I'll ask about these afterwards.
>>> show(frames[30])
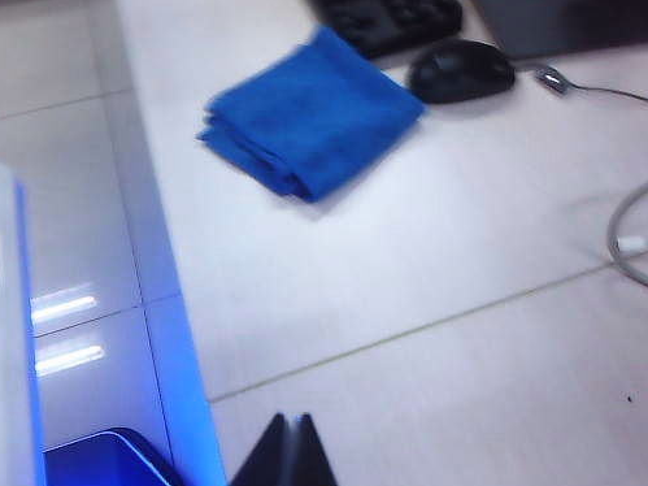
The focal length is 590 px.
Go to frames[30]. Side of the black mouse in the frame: right.
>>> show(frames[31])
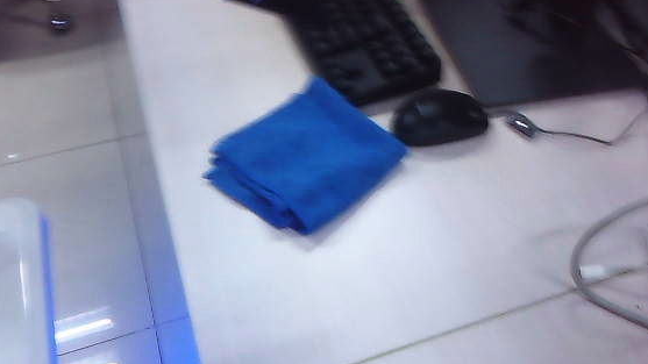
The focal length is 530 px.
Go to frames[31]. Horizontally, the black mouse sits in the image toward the right.
